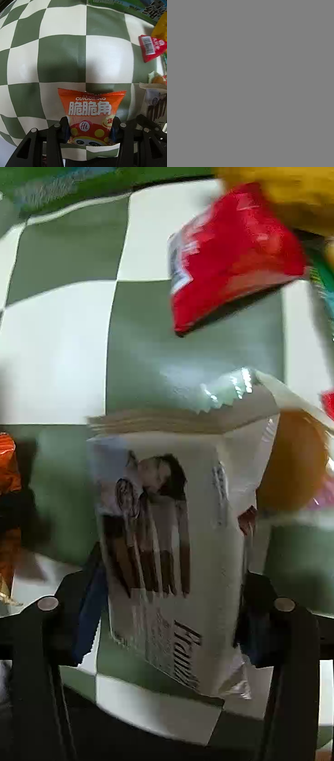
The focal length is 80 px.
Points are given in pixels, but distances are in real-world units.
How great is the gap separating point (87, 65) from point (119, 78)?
57 mm

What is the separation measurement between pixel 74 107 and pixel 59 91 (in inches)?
1.14

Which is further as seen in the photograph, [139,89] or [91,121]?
[139,89]

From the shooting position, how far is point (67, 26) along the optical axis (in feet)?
0.390

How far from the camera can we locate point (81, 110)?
0.254ft

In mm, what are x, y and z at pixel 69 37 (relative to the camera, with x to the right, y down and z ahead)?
(-25, -79, 122)

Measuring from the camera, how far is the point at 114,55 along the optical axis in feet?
0.410

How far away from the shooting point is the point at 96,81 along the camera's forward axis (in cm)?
12.8

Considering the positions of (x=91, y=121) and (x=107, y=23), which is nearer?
(x=91, y=121)

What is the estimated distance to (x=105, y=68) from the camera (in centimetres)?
12.7

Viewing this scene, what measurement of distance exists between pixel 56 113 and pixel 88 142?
88mm

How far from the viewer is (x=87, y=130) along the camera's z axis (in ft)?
0.229

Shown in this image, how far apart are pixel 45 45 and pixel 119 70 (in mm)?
137

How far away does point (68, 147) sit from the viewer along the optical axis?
0.442ft

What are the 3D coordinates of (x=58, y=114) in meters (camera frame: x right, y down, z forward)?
(-0.047, 0.056, 0.136)

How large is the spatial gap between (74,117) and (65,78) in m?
0.070

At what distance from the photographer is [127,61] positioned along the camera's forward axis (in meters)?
0.125

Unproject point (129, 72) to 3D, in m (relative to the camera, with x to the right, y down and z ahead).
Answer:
(0.080, -0.021, 0.126)

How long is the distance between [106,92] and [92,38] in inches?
3.70

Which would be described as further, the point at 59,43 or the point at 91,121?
the point at 59,43

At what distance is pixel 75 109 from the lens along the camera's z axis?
7.9cm
